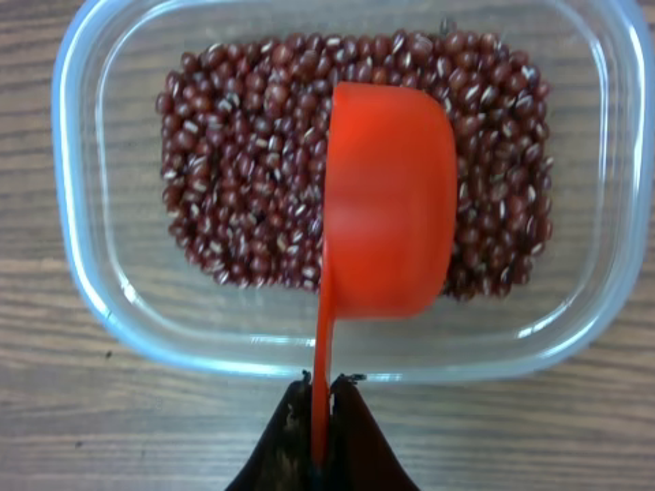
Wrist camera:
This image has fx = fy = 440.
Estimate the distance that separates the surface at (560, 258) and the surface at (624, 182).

I'd say 4.0 cm.

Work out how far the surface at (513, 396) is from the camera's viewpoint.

The depth is 19.4 cm.

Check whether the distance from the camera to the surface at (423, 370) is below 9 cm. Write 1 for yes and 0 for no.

0

